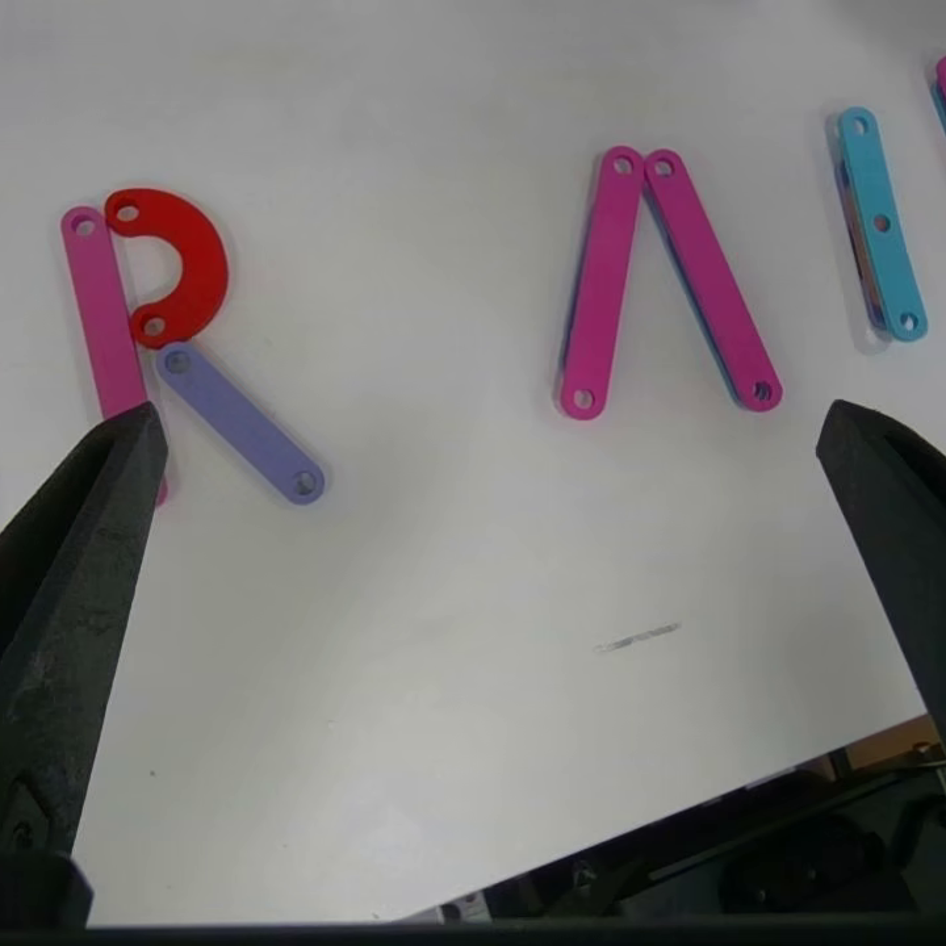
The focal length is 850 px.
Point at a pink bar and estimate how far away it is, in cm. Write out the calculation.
Pixel: (710, 277)
Edges: (654, 153), (765, 410)
Apparent span = √((765 - 654)² + (410 - 153)²) = 280 px
True span ≈ 13.2 cm
Distance = focal length · true span / apparent span = 850 · 13.2 / 280 = 40.1 cm
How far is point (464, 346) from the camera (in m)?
0.375
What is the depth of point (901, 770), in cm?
48.5
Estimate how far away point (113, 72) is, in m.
0.369
